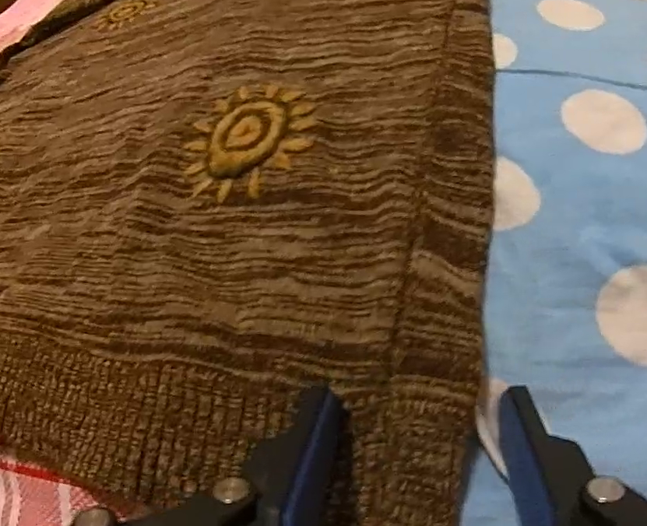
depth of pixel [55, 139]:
23 centimetres.
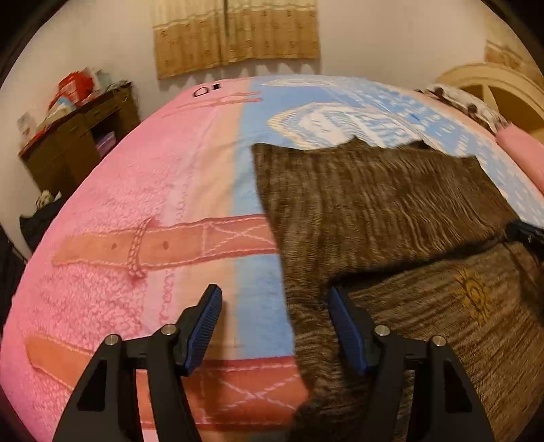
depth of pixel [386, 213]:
16 centimetres.
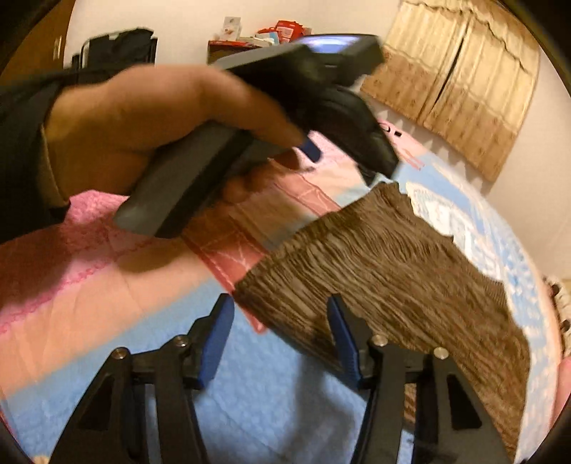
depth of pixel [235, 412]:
8 centimetres.
